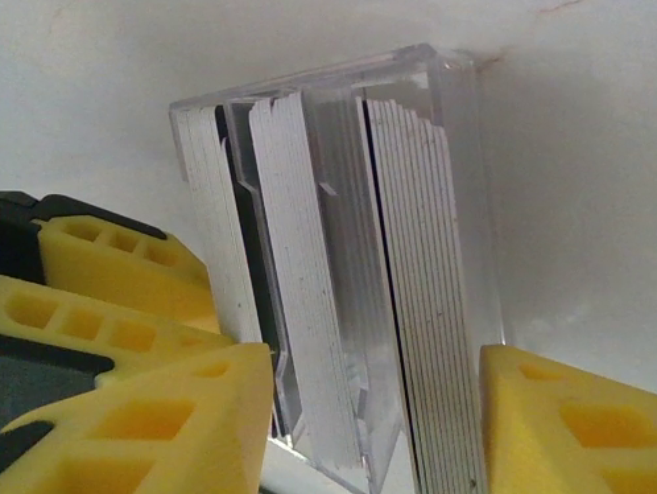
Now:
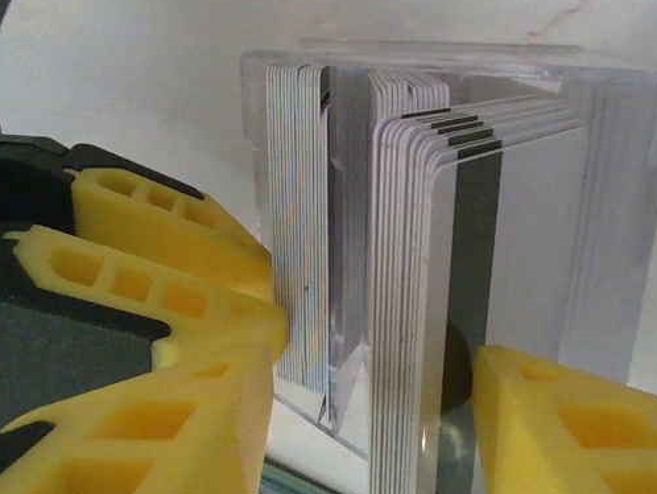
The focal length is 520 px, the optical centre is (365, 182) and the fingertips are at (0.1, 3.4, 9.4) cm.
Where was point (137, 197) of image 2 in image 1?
[100, 241]
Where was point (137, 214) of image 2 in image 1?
[98, 258]
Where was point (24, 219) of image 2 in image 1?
out of view
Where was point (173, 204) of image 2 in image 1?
[135, 245]
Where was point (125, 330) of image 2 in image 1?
[70, 367]
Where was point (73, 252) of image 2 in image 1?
[28, 298]
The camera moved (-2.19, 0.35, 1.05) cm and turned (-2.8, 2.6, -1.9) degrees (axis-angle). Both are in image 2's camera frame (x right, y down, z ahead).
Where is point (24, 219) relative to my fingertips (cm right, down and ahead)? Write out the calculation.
Same point in image 1: out of view, so can't triangulate
Estimated depth ≈ 13.2 cm
Right of the camera ≈ -8.8 cm
Down from the camera ≈ 1.0 cm
Offset = (right, down, depth) - fingertips = (-8.8, 1.0, 13.2) - (0.1, 3.4, 9.4) = (-8.9, -2.4, 3.8) cm
Would closing now pinch that exact spot? no
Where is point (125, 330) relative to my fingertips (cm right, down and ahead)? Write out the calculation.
Same point in image 1: (70, 367)
Lens distortion: small
Without the rotation = (70, 367) rotated by (2.8, -2.6, 1.9) degrees = (37, 333)
Parallax in x = 37 - 125 = -88 px
Pixels from centre = 37 - 365 = -328 px
Depth = (focal length · move right - pixels from centre · move ahead) / parallax = (520 · (-2.19) - (-328) · 1.05) / (-88) = (-1138.8 - (-344.4)) / (-88) = -794.4 / (-88) = 9.0 cm
Right of the camera = (x - centre x) · depth / focal length = (125 - 365) · 9.0 / 520 = -4.2 cm
Down from the camera = (y - centre y) · depth / focal length = (330 - 182) · 9.0 / 520 = 2.6 cm
Offset = (right, down, depth) - fingertips = (-4.2, 2.6, 9.0) - (0.1, 3.4, 9.4) = (-4.3, -0.8, -0.4) cm
Would closing now pinch that exact spot? maybe
